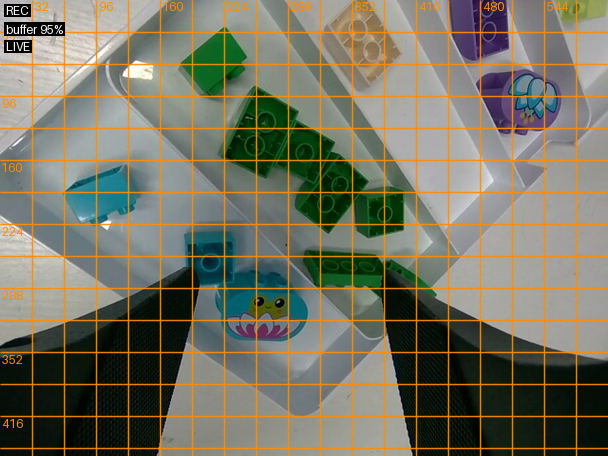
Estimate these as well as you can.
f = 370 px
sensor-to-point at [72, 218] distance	229 mm
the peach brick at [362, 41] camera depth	238 mm
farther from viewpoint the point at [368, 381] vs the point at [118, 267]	the point at [368, 381]
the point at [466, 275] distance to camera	364 mm
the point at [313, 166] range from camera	252 mm
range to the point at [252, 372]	282 mm
